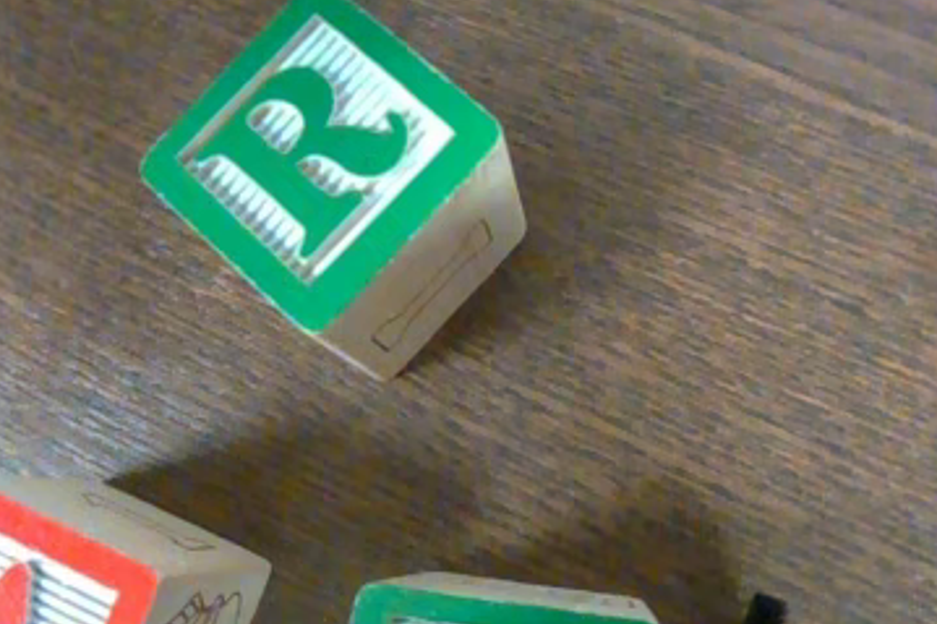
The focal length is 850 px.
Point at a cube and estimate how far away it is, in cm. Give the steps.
Pixel: (330, 165)
Endpoints: (253, 283), (443, 78)
Apparent size = √((443 - 253)² + (283 - 78)²) = 280 px
Real size ≈ 3.0 cm
Depth = focal length × real size / apparent size = 850 × 3.0 / 280 = 9.1 cm
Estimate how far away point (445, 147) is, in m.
0.089
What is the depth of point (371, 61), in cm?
9.2
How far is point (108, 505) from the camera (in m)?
0.107
